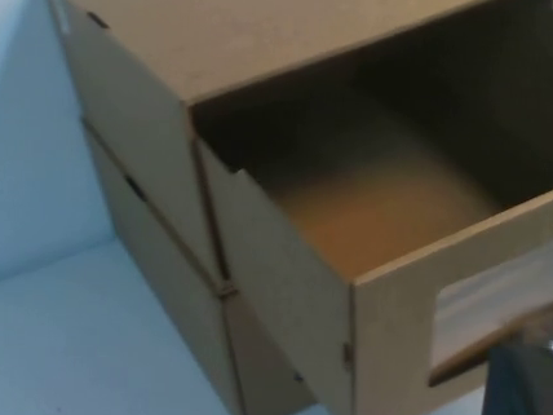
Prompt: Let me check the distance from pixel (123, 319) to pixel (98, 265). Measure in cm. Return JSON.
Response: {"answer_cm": 7.6}

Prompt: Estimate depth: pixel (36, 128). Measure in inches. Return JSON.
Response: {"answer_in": 22.6}

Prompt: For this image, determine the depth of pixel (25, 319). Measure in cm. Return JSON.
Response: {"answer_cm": 58.7}

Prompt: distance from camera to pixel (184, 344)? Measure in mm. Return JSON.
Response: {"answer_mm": 539}

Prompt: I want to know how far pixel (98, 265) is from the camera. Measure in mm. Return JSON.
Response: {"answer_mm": 630}

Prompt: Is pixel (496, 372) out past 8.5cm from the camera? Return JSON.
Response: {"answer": true}

